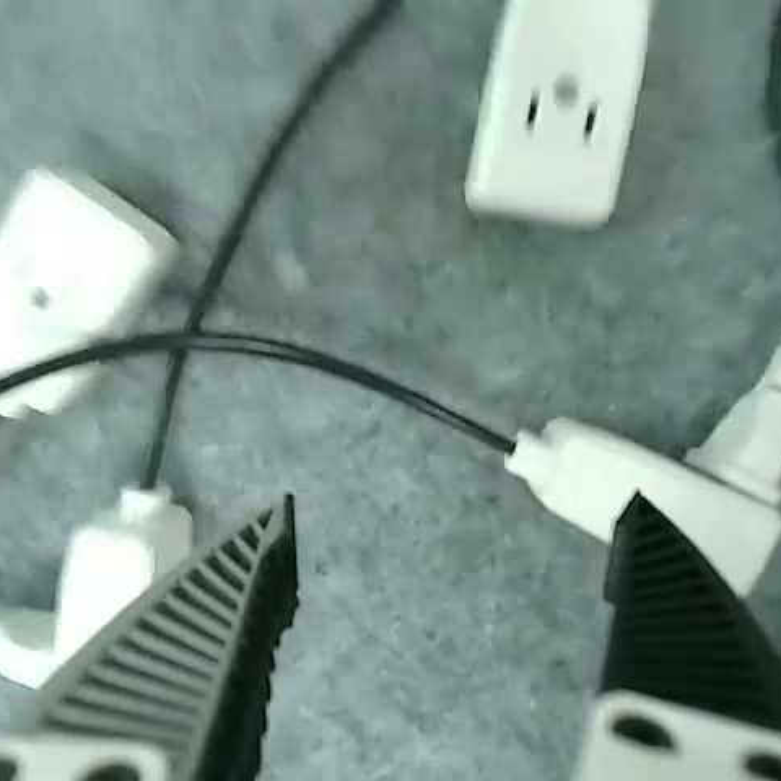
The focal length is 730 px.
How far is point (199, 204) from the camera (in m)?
0.18
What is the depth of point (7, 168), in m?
0.18
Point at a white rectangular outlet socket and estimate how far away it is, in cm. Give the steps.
Location: (567, 64)
Edges: (483, 90), (633, 118)
Size in the image = sqrt((633 - 483)**2 + (118 - 90)**2) = 153 px
True size ~ 3.1 cm
Depth = focal length * true size / size in the image = 730 * 3.1 / 153 = 14.8 cm
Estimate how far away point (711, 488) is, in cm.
15.4
